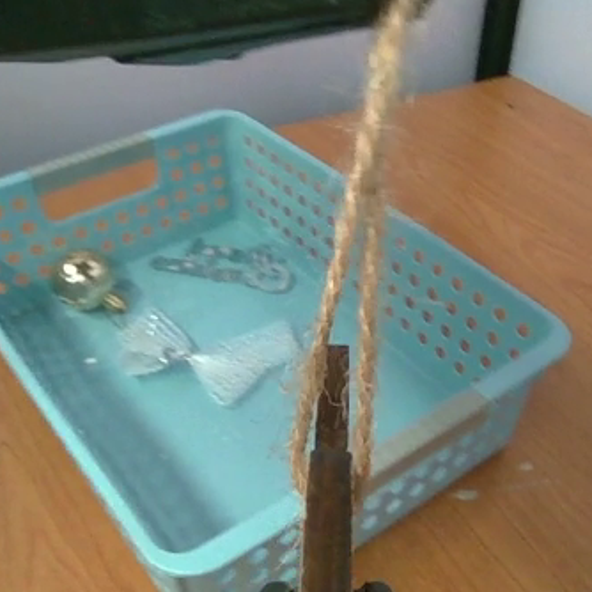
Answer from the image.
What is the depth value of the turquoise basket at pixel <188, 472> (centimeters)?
Maybe 35.4 cm.
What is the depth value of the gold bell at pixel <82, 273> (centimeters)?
Maybe 42.7 cm.
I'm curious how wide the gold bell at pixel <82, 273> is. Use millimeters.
It's about 38 mm across.
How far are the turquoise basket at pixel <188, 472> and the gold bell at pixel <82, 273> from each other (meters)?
Straight line: 0.156 m.
